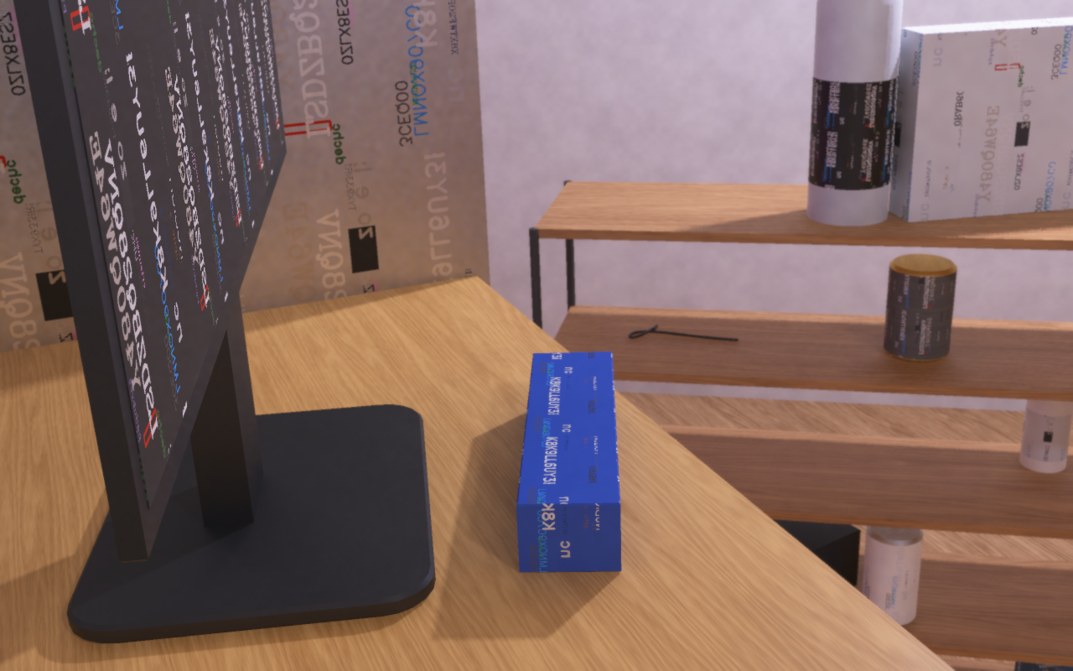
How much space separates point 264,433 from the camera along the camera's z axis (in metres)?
0.712

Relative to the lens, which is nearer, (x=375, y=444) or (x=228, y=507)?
(x=228, y=507)

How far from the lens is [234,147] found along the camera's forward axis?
0.578 metres

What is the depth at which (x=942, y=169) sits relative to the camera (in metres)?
1.284

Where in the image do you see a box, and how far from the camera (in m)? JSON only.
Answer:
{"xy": [570, 467], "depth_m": 0.597}

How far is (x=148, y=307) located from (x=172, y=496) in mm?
304

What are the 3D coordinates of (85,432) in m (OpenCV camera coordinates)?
(-0.283, 0.061, 0.746)

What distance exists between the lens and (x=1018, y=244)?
123.3 cm

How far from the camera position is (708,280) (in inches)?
112.28

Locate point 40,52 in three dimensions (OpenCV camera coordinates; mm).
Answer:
(-120, -68, 288)

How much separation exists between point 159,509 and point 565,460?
27.7cm

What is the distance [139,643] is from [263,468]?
150 millimetres

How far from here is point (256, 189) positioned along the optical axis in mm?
650

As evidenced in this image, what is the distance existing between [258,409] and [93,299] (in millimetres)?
465

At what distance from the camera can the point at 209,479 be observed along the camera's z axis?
1.971 ft

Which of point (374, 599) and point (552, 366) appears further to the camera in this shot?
point (552, 366)

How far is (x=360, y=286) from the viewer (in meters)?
0.973

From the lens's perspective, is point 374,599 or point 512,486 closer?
point 374,599
